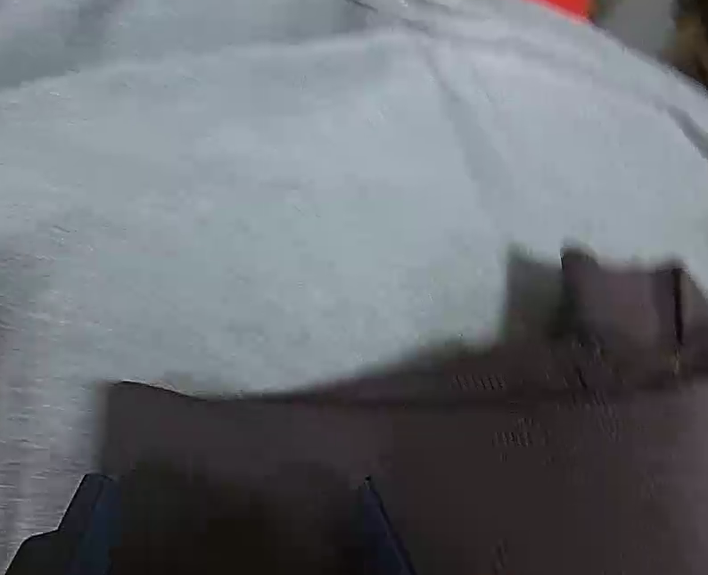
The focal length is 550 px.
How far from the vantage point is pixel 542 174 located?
11.67 inches

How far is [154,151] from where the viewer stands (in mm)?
216

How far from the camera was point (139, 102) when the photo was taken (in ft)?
0.76

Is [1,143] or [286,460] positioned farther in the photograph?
[1,143]

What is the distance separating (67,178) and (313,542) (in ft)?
0.54

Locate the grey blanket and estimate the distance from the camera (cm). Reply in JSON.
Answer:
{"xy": [147, 234], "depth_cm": 18.8}

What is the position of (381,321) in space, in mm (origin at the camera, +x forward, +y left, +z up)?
(198, -10, -12)

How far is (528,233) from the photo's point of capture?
259 millimetres

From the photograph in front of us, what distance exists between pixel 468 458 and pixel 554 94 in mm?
315

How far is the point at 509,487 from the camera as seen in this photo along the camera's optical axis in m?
0.15

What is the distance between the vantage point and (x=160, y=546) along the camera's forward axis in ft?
0.39

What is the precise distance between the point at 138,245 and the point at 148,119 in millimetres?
76

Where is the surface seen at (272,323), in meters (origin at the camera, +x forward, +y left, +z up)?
(0.183, 0.028, -0.012)

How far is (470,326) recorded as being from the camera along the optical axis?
0.21 m

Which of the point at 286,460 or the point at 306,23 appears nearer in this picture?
the point at 286,460

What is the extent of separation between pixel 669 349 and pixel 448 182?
12.9 cm

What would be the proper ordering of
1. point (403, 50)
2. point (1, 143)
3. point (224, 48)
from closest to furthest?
point (1, 143) → point (224, 48) → point (403, 50)

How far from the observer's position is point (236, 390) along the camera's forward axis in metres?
0.16
